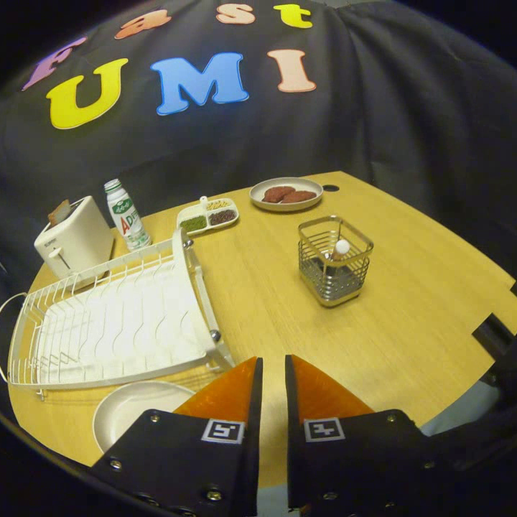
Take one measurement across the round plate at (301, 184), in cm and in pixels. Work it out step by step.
Real span ~ 20.7 cm
Edge pixels: (249, 194), (322, 194)
Span in the image = 322 - 249 = 73 px
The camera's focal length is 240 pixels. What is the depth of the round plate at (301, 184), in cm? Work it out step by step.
Distance from the camera = focal length * real span / span in the image = 240 * 20.7 / 73 = 68.1 cm
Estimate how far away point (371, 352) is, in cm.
25.9
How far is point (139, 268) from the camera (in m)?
0.41
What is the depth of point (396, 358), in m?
0.24
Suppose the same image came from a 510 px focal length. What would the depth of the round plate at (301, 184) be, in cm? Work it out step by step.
Distance from the camera = focal length * real span / span in the image = 510 * 20.7 / 73 = 144.6 cm
